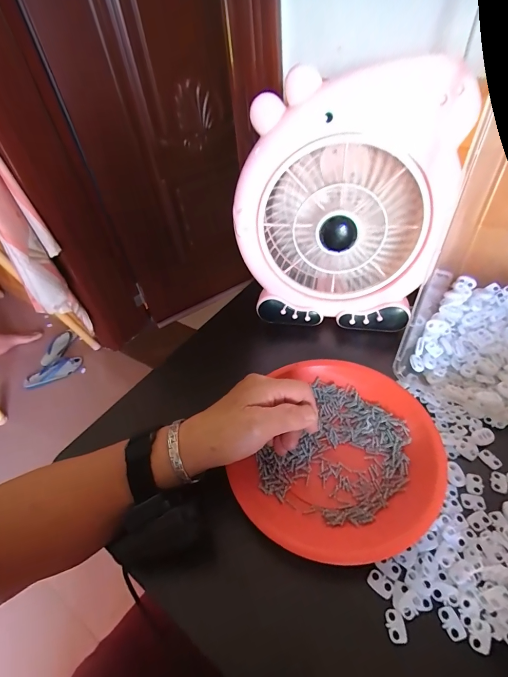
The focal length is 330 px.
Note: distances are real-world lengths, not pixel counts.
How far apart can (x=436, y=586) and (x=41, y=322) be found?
204.5 centimetres

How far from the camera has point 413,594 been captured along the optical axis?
0.248 meters

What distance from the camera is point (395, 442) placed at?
1.071ft

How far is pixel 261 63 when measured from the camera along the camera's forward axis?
42.6 centimetres

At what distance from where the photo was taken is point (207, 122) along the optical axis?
1330 mm

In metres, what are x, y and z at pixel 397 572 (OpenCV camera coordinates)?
(0.113, 0.184, 0.262)

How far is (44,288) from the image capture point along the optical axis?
3.716 ft

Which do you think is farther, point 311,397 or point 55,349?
point 55,349

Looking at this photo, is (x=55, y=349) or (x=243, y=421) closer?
(x=243, y=421)

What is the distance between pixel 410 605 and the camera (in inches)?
9.63

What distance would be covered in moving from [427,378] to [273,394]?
0.681ft

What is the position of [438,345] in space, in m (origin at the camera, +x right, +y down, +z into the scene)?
(0.217, 0.009, 0.391)

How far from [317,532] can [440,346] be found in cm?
25.2

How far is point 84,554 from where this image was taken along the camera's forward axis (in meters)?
0.288

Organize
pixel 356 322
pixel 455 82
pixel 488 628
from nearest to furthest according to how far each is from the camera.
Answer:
pixel 488 628
pixel 455 82
pixel 356 322

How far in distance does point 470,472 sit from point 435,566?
9.6cm

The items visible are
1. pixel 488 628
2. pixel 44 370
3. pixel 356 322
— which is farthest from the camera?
pixel 44 370

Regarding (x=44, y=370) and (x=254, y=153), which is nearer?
(x=254, y=153)

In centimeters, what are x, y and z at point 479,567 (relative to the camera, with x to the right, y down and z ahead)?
(17.2, 17.5, 25.4)

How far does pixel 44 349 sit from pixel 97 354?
11.87 inches

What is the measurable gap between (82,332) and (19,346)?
38.8 centimetres

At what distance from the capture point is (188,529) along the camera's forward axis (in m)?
0.249

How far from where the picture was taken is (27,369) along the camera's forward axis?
5.105 ft
